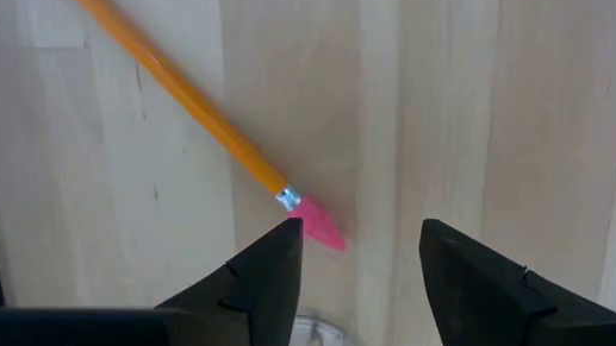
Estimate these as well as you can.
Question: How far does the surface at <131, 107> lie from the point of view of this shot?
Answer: 14.2 cm

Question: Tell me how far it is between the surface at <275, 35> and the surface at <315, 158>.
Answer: 4.5 cm

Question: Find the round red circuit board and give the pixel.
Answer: I can't spot any round red circuit board.

